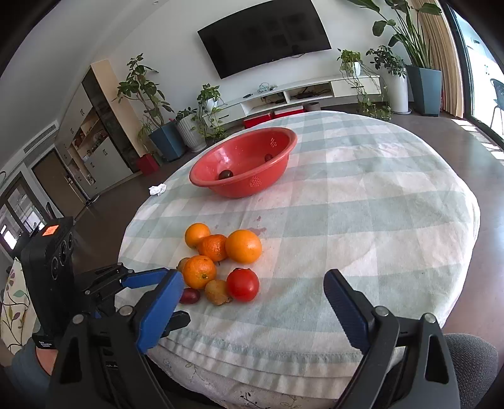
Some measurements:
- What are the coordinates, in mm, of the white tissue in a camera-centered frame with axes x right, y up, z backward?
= (-242, 77, -463)
